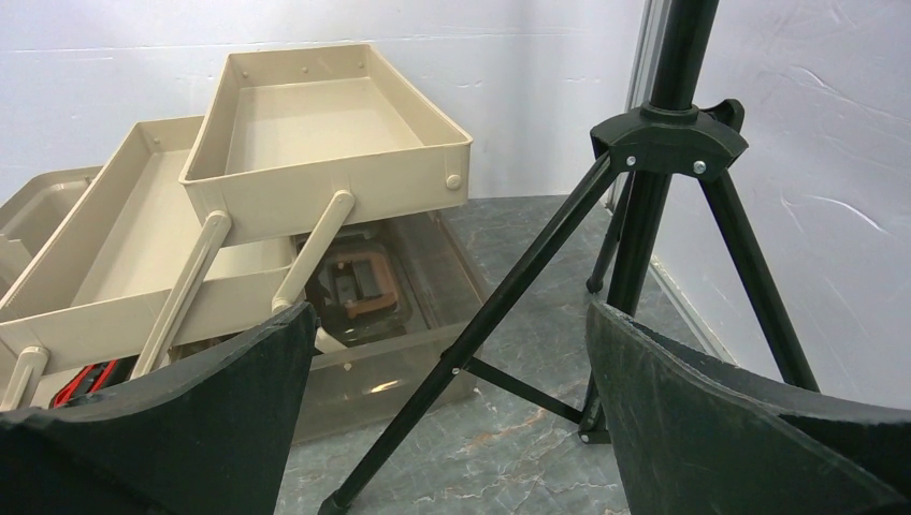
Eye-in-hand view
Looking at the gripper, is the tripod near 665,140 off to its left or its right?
right
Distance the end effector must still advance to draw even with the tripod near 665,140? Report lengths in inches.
4
